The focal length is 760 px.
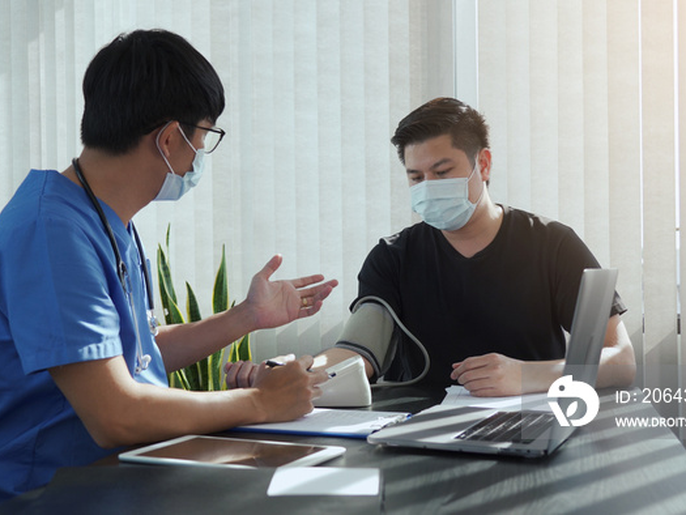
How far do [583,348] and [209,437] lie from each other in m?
0.55

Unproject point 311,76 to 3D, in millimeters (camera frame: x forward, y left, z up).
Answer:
(2919, 121, 695)

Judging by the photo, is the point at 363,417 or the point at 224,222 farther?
the point at 224,222

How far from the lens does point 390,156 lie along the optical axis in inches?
113

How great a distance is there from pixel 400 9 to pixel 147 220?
1.28 m

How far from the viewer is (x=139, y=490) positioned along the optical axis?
0.84m

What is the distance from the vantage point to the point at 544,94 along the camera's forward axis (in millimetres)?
2749

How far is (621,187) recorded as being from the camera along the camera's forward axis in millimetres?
2656

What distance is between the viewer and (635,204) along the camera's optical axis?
265cm

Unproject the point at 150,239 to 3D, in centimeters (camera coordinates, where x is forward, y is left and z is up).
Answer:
(302, 77, 7)

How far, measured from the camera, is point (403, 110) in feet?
9.42

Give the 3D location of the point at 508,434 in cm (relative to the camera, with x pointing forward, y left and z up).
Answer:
(108, -23, -25)

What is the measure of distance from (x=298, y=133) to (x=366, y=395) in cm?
166

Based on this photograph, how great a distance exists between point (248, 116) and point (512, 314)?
4.78ft

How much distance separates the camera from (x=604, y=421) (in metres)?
1.25

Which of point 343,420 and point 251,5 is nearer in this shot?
point 343,420

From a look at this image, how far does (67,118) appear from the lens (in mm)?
3120

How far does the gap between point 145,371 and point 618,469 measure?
0.82m

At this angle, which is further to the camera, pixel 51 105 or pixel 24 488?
pixel 51 105

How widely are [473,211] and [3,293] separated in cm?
121

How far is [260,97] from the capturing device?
9.64 feet

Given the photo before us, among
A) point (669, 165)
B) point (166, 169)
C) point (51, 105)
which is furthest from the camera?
point (51, 105)

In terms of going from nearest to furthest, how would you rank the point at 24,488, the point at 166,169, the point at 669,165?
the point at 24,488 < the point at 166,169 < the point at 669,165
